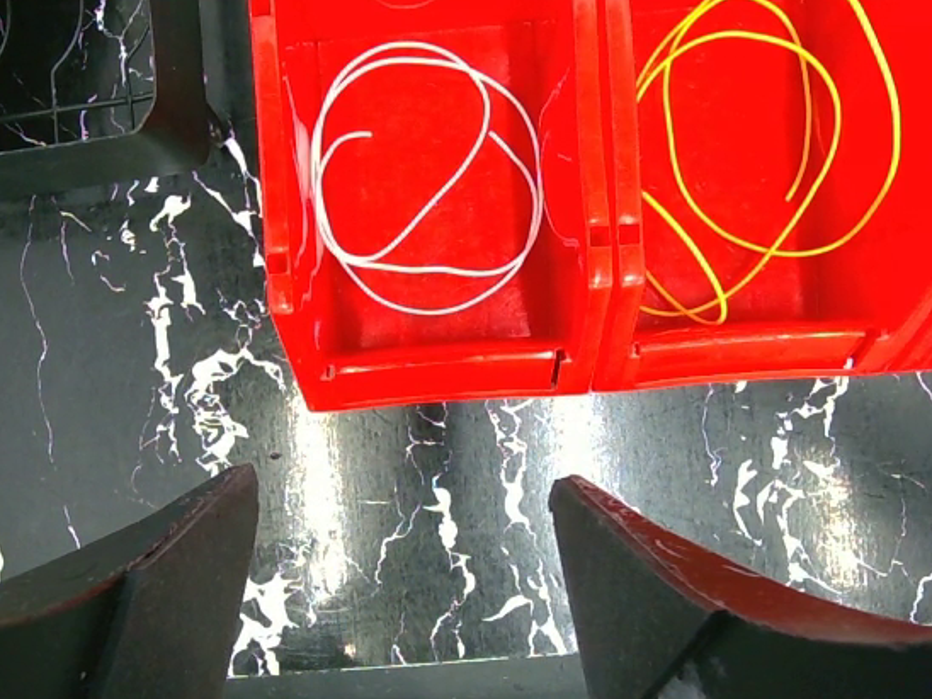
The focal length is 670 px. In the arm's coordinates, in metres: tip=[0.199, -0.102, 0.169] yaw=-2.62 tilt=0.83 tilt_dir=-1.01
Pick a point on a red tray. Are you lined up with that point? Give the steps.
Red tray: pixel (390, 184)
Spot straight below the gripper: (424, 432)
Offset right in the picture ≈ -0.018 m
Offset up in the picture ≈ 0.113 m
Picture right, in the arm's axes = (cos(yaw), sin(yaw)) = (cos(-2.62), sin(-2.62)) = (-0.867, -0.498)
Picture up, in the arm's axes = (-sin(yaw), cos(yaw)) = (0.498, -0.867)
Move = offset right × picture right + offset up × picture up = -0.018 × (-0.867, -0.498) + 0.113 × (0.498, -0.867) = (0.072, -0.089) m
Target = tip + move = (0.199, -0.102) + (0.072, -0.089) = (0.271, -0.191) m
Distance to move = √(0.072² + (-0.089)²) = 0.114 m
Lined up (within 0.02 m)? 0.114 ≥ 0.02, so no
